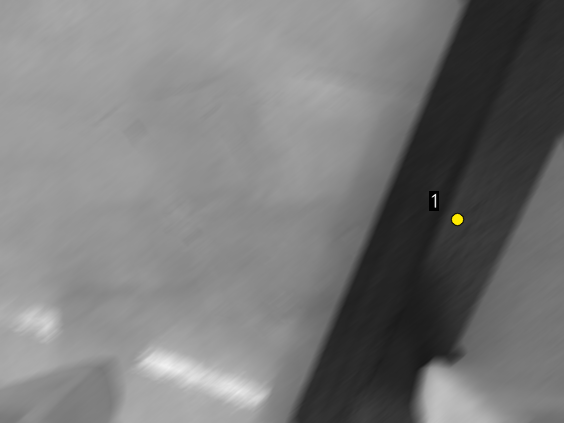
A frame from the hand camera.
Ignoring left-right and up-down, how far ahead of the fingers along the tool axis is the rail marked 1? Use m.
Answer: 0.007 m
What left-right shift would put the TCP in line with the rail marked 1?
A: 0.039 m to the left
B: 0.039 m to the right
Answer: B
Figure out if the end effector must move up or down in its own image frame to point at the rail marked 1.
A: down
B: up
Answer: B
